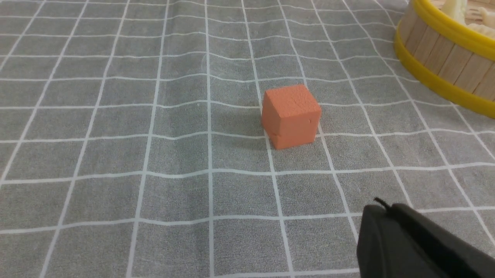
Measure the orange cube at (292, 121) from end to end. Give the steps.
True size ≈ 5.0 cm
Edge pixels: (286, 86), (297, 146)
Size in the image = √((297 − 286)² + (146 − 86)²) = 61 px
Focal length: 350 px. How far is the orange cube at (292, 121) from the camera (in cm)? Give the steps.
Depth = focal length × true size ÷ size in the image = 350 × 5.0 ÷ 61 = 28.7 cm
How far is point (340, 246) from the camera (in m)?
0.23
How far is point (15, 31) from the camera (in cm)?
38.7
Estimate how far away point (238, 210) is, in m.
0.24
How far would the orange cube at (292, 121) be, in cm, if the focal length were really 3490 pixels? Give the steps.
Depth = focal length × true size ÷ size in the image = 3490 × 5.0 ÷ 61 = 286.1 cm
